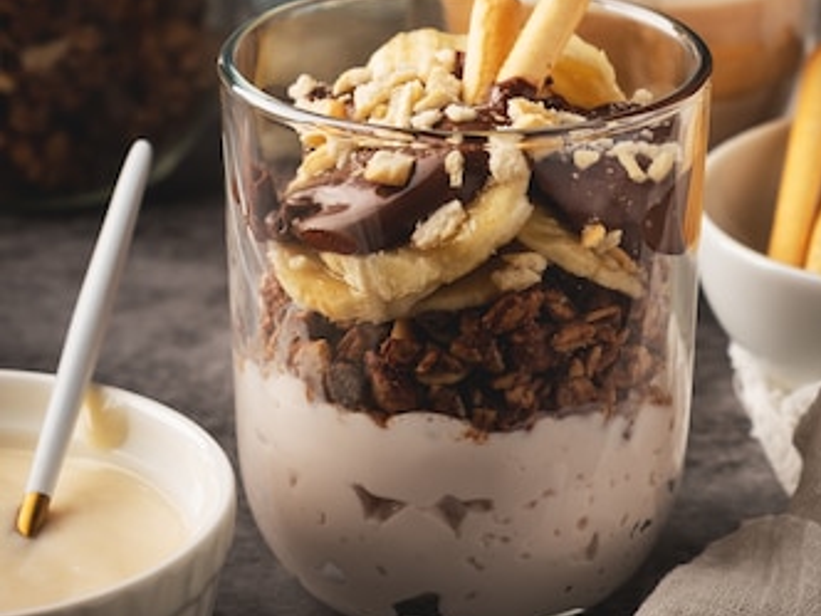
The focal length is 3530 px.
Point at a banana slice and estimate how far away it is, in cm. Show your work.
Location: (409, 260)
Edge pixels: (297, 303), (530, 206)
Size in the image = √((530 - 297)² + (303 - 206)²) = 252 px
Actual size ≈ 3.9 cm
Depth = focal length · actual size / size in the image = 3530 · 3.9 / 252 = 54.6 cm
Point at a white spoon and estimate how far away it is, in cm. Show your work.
Location: (85, 335)
Edge pixels: (25, 538), (144, 142)
Size in the image = √((144 - 25)² + (538 - 142)²) = 413 px
Actual size ≈ 6.6 cm
Depth = focal length · actual size / size in the image = 3530 · 6.6 / 413 = 56.4 cm
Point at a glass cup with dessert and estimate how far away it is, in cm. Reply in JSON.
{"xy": [463, 295], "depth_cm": 54.8}
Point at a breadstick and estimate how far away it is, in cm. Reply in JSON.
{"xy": [807, 154], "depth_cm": 66.8}
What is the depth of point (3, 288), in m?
0.702
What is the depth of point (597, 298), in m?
0.556
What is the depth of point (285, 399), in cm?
56.5
